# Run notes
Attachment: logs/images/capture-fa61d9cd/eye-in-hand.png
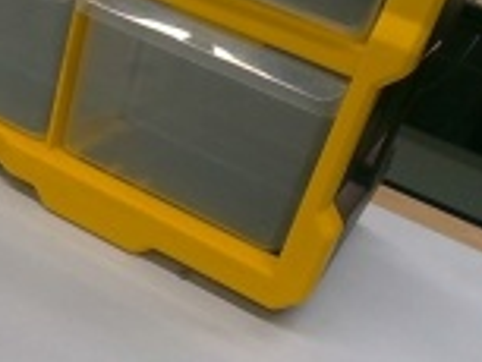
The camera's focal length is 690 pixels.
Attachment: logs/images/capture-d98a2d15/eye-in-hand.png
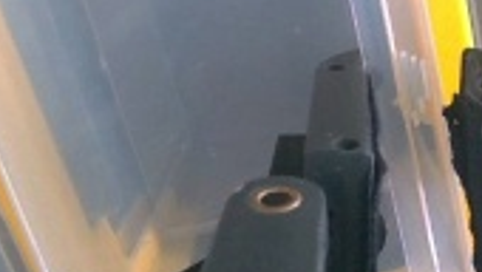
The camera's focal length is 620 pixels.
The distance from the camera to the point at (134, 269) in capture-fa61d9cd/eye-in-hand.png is 29.8 cm.
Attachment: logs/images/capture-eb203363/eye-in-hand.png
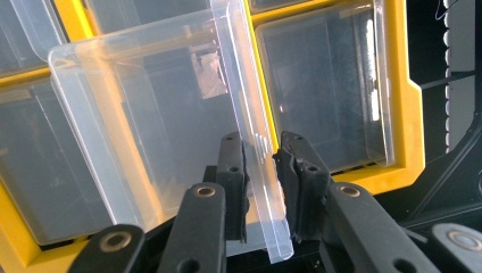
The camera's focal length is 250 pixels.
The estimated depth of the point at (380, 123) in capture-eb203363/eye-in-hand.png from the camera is 17.0 cm.
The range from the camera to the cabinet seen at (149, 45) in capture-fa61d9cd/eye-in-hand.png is 28.1 cm.
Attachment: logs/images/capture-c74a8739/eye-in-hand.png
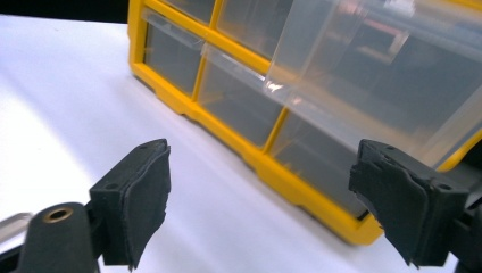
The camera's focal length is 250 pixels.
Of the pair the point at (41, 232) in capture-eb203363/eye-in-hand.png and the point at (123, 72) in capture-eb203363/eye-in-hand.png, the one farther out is the point at (41, 232) in capture-eb203363/eye-in-hand.png.
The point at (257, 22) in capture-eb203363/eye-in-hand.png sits 15.2 cm from the camera.
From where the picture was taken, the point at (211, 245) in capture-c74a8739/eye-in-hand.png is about 20.3 cm away.
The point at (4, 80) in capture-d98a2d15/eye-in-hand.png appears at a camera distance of 11.5 cm.
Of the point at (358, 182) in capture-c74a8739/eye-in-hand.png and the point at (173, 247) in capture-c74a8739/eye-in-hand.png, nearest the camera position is the point at (358, 182) in capture-c74a8739/eye-in-hand.png.
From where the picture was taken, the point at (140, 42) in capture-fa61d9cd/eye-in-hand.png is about 28.3 cm away.
